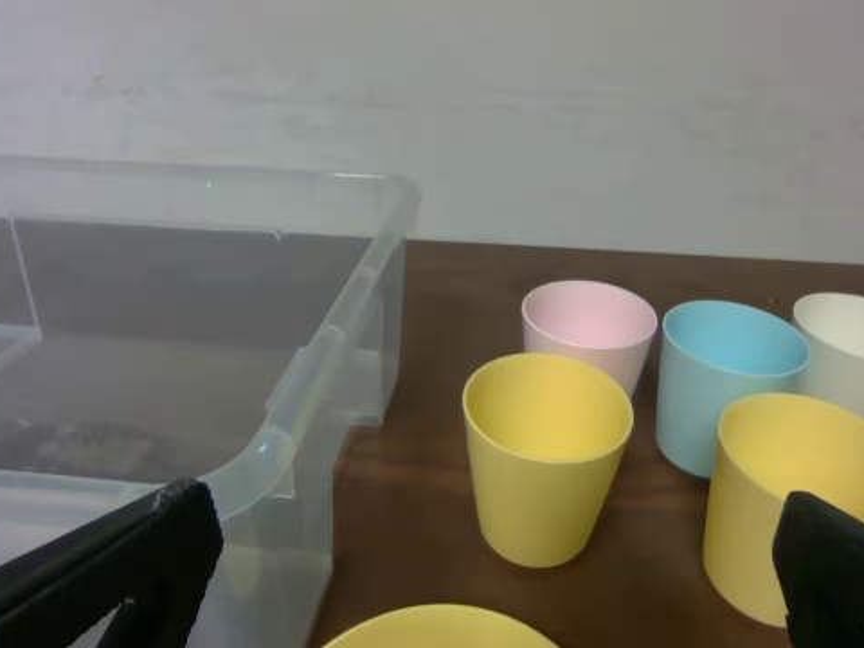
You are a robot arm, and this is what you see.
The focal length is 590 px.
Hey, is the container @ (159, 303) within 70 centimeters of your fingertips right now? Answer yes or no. Yes.
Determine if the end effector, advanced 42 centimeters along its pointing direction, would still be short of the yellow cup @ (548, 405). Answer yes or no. No.
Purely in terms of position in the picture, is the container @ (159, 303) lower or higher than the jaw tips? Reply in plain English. The container @ (159, 303) is higher in the picture.
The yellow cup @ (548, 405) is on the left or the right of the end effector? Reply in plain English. Right, judging by the image.
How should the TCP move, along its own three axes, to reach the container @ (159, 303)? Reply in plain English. You'd move 22.6 centimeters left, 8.2 centimeters down and 29.1 centimeters forward.
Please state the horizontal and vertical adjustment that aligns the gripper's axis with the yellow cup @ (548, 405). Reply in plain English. Go 2.9 centimeters right and 8.8 centimeters down.
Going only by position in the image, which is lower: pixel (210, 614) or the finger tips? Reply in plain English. In the image, pixel (210, 614) appears lower than the finger tips.
